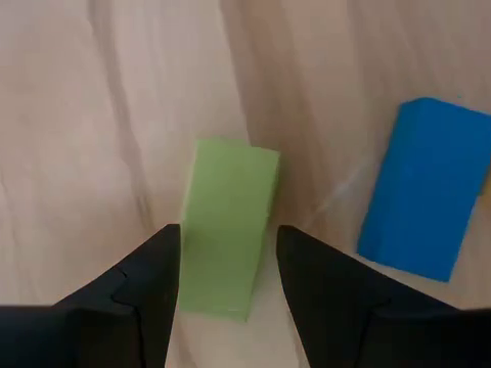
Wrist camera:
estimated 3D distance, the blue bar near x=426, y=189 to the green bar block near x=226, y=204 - 0.069 m.
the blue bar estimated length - 0.059 m.
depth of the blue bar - 0.113 m.
